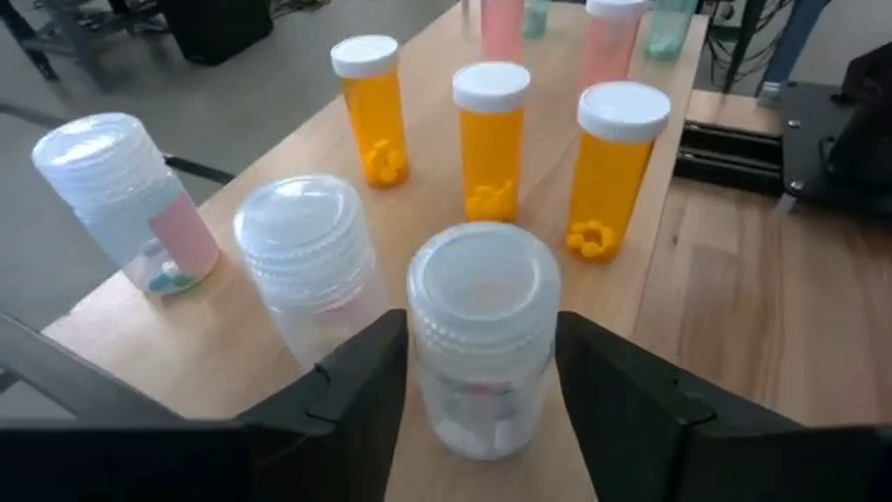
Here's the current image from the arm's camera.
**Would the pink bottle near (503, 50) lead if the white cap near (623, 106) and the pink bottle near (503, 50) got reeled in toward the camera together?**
no

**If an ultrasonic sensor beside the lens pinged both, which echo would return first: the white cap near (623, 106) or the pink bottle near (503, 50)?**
the white cap

